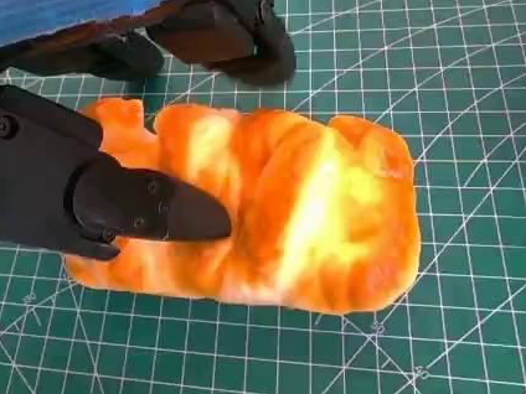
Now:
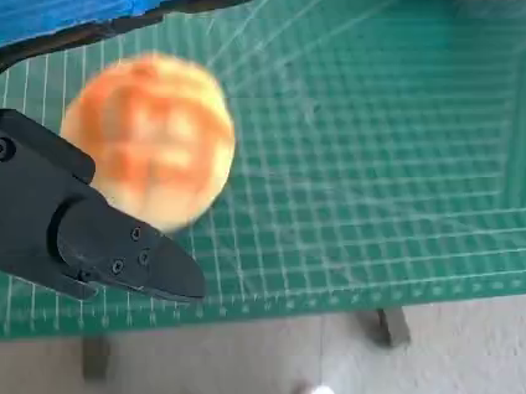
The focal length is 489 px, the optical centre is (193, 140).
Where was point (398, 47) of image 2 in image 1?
out of view
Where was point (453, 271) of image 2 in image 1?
out of view
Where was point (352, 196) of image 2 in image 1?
out of view
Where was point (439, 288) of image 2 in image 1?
out of view
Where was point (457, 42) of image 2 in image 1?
out of view
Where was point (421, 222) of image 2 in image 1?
out of view
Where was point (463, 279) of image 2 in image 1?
out of view
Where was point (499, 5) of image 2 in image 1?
out of view
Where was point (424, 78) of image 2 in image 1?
out of view
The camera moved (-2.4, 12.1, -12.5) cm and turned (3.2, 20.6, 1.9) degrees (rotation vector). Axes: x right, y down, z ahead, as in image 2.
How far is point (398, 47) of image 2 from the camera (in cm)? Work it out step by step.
Match in image 1: out of view, so can't triangulate
Depth by eye ≈ 27.7 cm
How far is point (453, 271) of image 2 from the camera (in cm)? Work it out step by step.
Match in image 1: out of view, so can't triangulate
Depth by eye ≈ 21.6 cm
